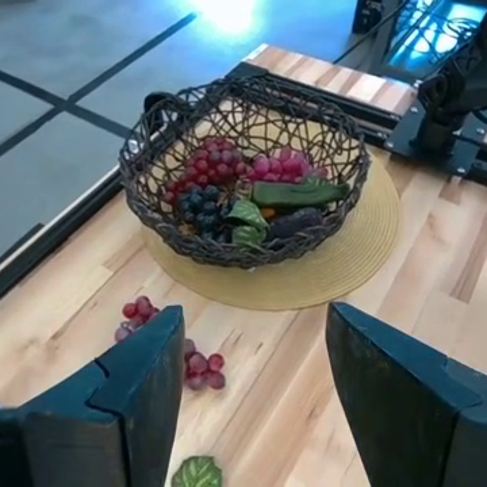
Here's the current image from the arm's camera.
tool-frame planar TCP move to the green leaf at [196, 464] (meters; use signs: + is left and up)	0.03, -0.28
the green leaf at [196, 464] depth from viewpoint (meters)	0.42
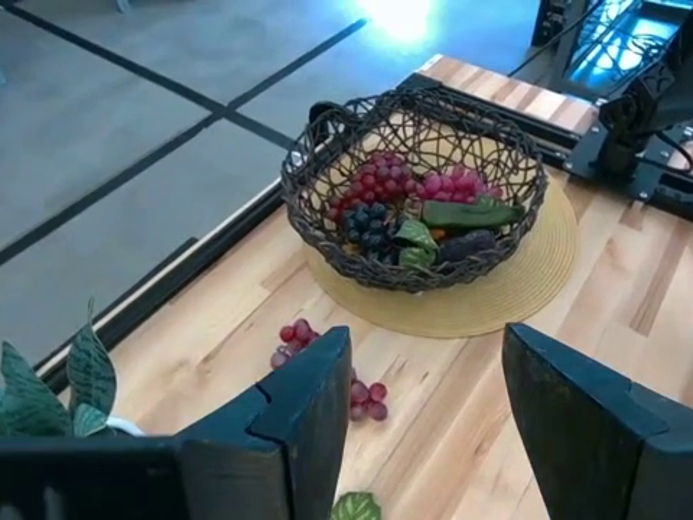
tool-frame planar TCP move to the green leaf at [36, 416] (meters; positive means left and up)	0.24, -0.15
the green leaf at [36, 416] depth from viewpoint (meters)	0.31
